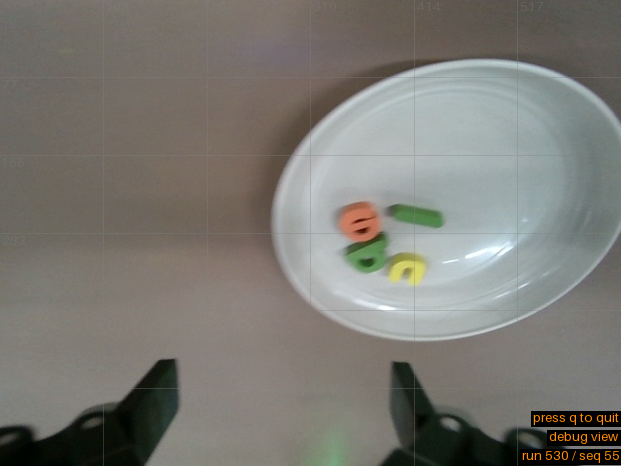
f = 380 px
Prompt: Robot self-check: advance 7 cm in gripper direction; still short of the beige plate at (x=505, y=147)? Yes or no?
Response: No.

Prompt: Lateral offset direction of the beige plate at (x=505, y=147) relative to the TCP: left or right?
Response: Right.

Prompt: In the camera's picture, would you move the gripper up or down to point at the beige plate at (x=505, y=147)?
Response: Up.

